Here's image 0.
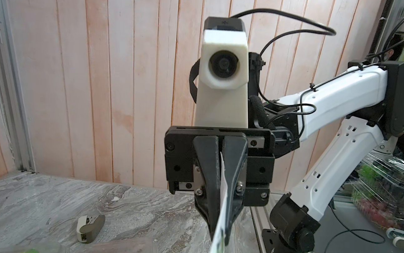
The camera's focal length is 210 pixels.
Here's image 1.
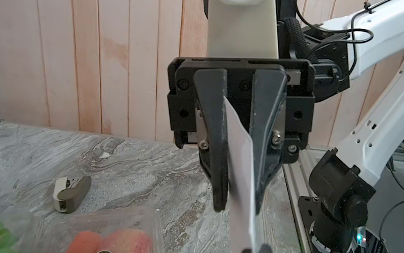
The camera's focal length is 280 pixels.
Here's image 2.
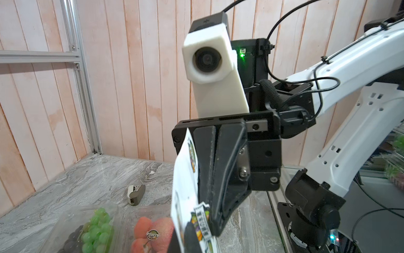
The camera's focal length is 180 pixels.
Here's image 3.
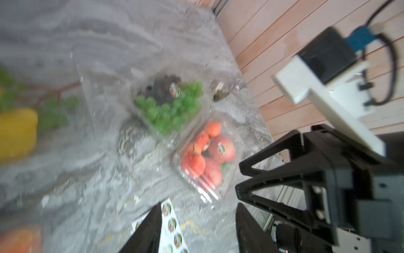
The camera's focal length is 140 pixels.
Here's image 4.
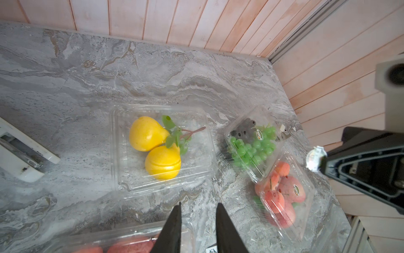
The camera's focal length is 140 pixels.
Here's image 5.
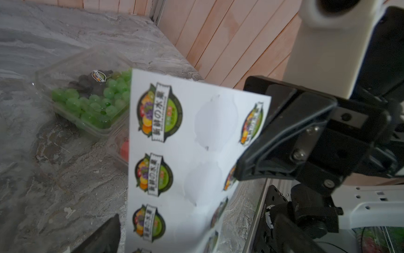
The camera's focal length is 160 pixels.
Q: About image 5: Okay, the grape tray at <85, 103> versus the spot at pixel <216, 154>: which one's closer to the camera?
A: The spot at pixel <216, 154>
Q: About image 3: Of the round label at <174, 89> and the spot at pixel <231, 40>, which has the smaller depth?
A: The round label at <174, 89>
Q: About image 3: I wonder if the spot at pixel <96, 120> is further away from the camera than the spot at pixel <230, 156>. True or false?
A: False
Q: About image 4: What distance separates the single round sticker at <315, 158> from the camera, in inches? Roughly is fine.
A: 6 in
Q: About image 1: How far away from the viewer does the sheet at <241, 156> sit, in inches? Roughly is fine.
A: 5 in
